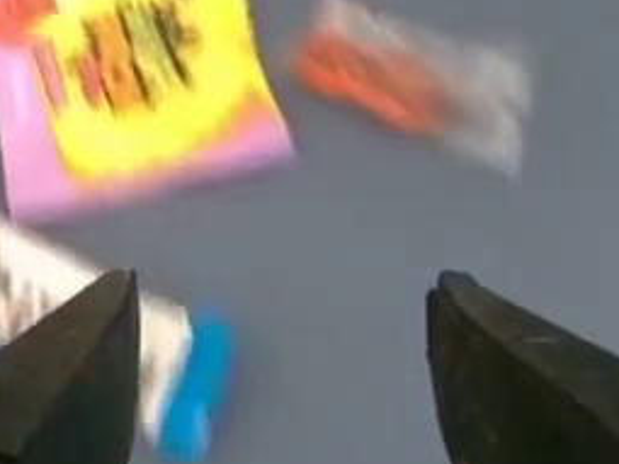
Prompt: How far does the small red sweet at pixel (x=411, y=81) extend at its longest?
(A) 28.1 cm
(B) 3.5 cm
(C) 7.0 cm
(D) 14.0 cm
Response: C

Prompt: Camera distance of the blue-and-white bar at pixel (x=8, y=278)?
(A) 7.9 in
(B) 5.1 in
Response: A

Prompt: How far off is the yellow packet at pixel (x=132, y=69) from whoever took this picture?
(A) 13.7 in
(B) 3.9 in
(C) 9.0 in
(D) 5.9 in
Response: C

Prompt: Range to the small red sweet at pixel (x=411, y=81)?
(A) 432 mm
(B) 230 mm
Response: B

